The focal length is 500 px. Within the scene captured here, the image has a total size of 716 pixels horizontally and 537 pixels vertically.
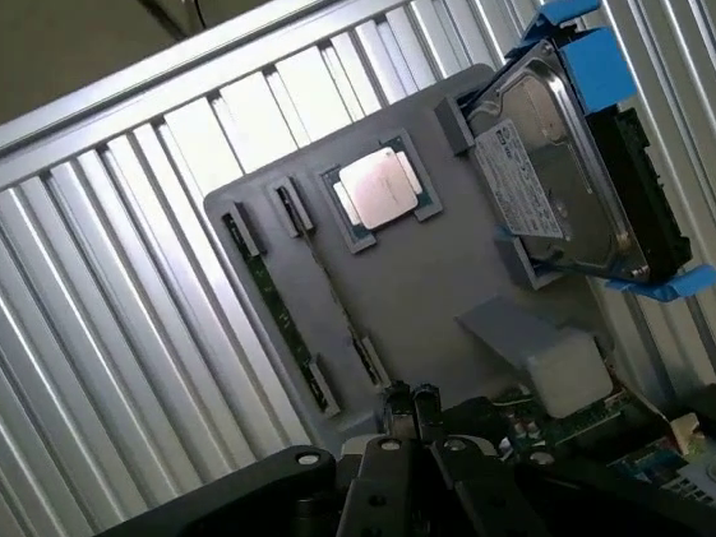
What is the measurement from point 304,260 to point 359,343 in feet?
0.21

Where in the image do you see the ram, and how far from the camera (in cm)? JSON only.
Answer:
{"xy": [276, 300], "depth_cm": 31.5}

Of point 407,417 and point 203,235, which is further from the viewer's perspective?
point 203,235

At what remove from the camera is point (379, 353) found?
33.1 cm

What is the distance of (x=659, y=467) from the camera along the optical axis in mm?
309

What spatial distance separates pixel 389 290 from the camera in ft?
1.07

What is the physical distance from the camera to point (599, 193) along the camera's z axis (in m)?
0.18

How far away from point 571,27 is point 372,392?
0.737ft

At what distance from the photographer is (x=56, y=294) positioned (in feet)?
1.09

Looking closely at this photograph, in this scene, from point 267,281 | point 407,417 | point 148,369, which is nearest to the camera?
point 407,417

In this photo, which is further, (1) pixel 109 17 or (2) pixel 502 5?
(1) pixel 109 17

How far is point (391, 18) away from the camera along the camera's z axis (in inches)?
12.72

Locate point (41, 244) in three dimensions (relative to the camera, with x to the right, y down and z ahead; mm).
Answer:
(-207, -16, 330)

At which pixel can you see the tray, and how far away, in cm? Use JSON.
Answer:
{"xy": [437, 286], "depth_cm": 32.8}

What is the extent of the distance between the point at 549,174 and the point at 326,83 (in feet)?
0.56

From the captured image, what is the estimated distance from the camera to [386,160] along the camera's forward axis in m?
0.31

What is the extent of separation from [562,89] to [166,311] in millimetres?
272

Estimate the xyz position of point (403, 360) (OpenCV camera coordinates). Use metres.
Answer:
(0.030, 0.060, 0.331)

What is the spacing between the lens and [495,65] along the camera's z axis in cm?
32.7
